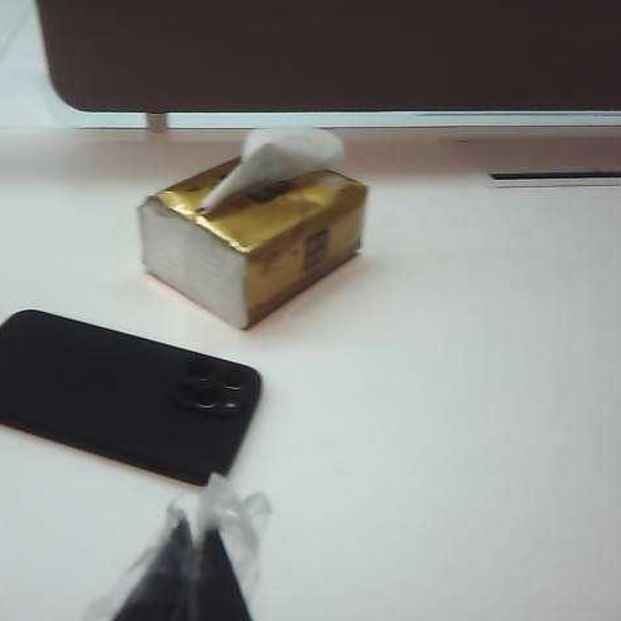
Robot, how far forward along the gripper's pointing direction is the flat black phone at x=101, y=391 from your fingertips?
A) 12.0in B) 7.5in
B) 7.5in

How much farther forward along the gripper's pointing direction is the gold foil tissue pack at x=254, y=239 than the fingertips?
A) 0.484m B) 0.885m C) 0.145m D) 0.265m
D) 0.265m

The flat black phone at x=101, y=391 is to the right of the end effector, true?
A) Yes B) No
B) No

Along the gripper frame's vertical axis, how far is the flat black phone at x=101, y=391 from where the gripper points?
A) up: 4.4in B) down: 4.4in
B) down: 4.4in

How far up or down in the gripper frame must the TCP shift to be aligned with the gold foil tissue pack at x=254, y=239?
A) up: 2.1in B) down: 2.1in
B) down: 2.1in

